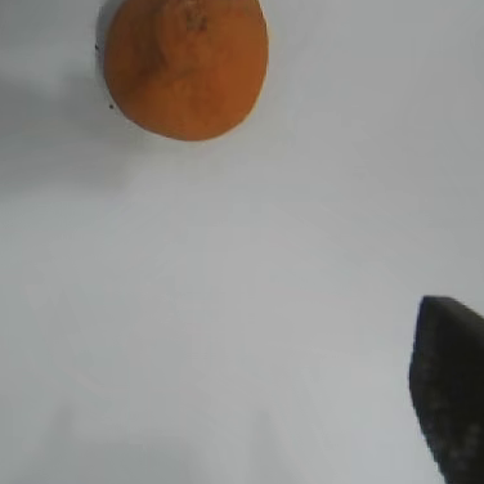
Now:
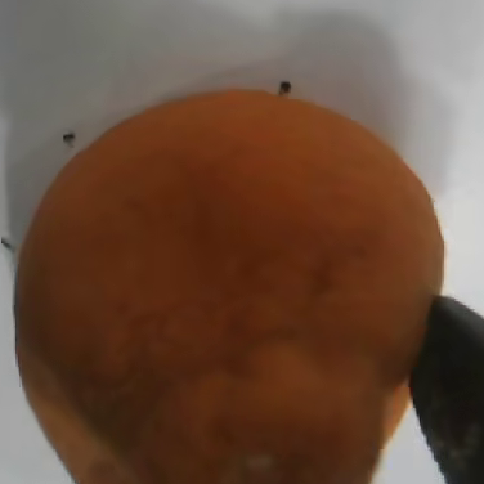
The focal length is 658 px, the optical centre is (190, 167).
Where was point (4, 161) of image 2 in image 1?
[108, 0]
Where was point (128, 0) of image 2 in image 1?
out of view
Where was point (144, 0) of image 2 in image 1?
out of view
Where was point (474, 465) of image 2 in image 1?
on the gripper
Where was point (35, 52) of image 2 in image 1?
out of view
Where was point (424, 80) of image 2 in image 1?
out of view
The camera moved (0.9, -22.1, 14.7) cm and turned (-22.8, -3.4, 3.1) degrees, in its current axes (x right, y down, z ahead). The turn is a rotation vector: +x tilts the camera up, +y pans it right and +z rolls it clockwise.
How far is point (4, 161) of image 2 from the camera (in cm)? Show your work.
Same point in image 1: (108, 0)
Lens distortion: small
Without the rotation = (108, 0) rotated by (22.8, 3.4, -3.1) degrees = (116, -322)
Parallax in y = -322 − 161 = -483 px
Pixels from centre = -322 − 167 = -489 px
Depth = (focal length × move down − pixels from centre × move ahead) / parallax = (658 × (-22.1) − (-489) × 14.7) / (-483) = (-14541.8 − (-7188.3)) / (-483) = -7353.5 / (-483) = 15.2 cm
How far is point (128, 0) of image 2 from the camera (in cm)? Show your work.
Same point in image 1: out of view, so can't triangulate
Estimated depth ≈ 14.2 cm
